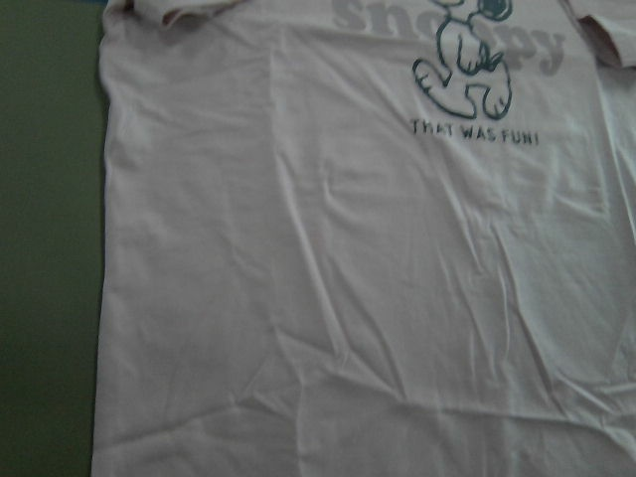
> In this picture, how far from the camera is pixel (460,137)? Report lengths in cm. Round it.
Around 33 centimetres
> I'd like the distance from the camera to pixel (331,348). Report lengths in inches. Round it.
Around 11 inches
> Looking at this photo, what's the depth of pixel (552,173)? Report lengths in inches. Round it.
Around 14 inches
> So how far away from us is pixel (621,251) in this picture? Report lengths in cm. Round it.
Around 35 centimetres
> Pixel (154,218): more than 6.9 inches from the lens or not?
Yes
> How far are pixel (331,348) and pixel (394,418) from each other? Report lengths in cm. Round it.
Around 6 centimetres
